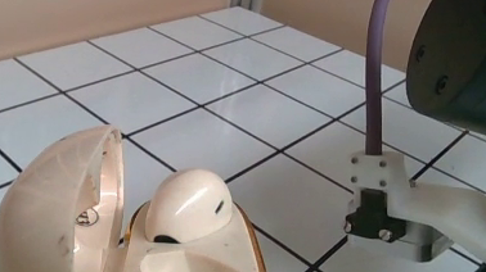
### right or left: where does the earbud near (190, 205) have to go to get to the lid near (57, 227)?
Left

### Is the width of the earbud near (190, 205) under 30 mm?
Yep

